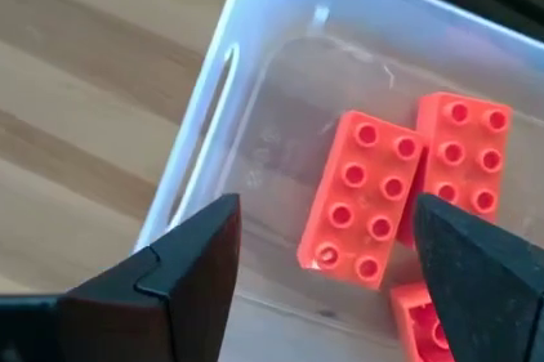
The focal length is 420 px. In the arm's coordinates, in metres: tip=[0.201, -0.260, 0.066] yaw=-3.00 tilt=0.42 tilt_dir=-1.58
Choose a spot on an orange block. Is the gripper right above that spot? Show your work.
Orange block: at (462, 124)
Spot straight below the gripper: (304, 190)
Gap right in the picture ≈ 0.061 m
Gap up in the picture ≈ 0.028 m
Picture right, in the arm's axes = (cos(yaw), sin(yaw)) = (cos(-3.00), sin(-3.00)) = (-0.990, -0.141)
Picture up, in the arm's axes = (-sin(yaw), cos(yaw)) = (0.141, -0.990)
Move = gap right * picture right + gap up * picture up = 0.061 * (-0.990, -0.141) + 0.028 * (0.141, -0.990) = (-0.056, -0.036) m
New position = tip + move = (0.201, -0.260) + (-0.056, -0.036) = (0.145, -0.296) m
Distance to move = sqrt((-0.056)^2 + (-0.036)^2) = 0.067 m
Lined up (within 0.02 m)? 0.067 >= 0.02, so no
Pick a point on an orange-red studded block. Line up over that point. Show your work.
Orange-red studded block: at (359, 202)
Spot straight below the gripper: (304, 190)
Gap right in the picture ≈ 0.019 m
Gap up in the picture ≈ -0.003 m
Picture right, in the arm's axes = (cos(yaw), sin(yaw)) = (cos(-3.00), sin(-3.00)) = (-0.990, -0.141)
Picture up, in the arm's axes = (-sin(yaw), cos(yaw)) = (0.141, -0.990)
Move = gap right * picture right + gap up * picture up = 0.019 * (-0.990, -0.141) + (-0.003) * (0.141, -0.990) = (-0.019, 0.000) m
New position = tip + move = (0.201, -0.260) + (-0.019, 0.000) = (0.182, -0.260) m
Distance to move = sqrt((-0.019)^2 + 0.000^2) = 0.019 m
Lined up before the move (within 0.02 m)? 0.019 < 0.02, so yes
